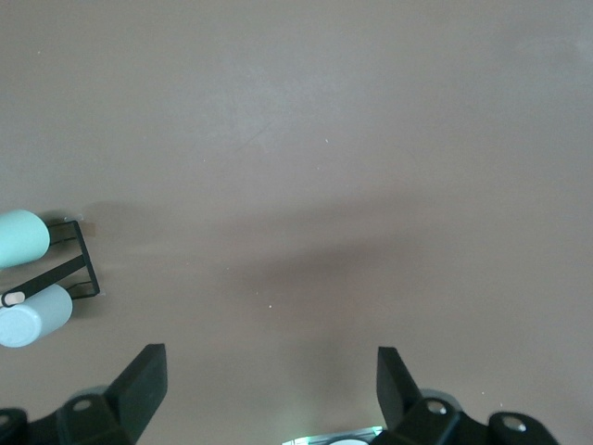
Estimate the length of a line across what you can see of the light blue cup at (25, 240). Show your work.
Real span ≈ 7.0 cm
Endpoints: (25, 210), (25, 262)
Span in pixels = 262 − 210 = 52 px
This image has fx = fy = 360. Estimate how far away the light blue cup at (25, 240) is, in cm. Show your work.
Distance = focal length × real span / span in pixels = 360 × 7.0 / 52 = 48.5 cm
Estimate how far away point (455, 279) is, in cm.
62.8
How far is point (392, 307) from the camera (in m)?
0.64
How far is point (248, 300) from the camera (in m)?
0.62
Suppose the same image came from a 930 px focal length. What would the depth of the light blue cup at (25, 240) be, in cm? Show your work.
Distance = focal length × real span / span in pixels = 930 × 7.0 / 52 = 125.2 cm
